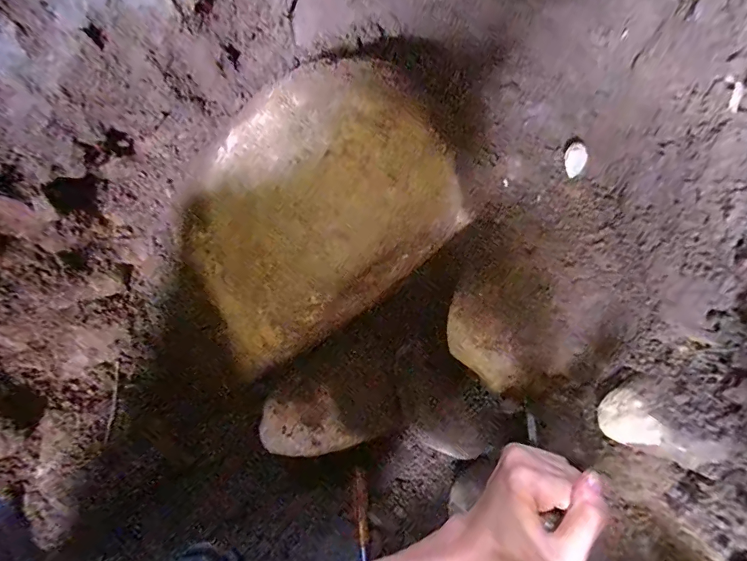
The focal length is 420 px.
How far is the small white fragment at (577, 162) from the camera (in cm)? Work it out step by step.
Edge pixels: (575, 142), (575, 177)
Real span ≈ 3.3 cm
Apparent span = 177 - 142 = 35 px
Depth = focal length * real span / apparent span = 420 * 3.3 / 35 = 39.6 cm
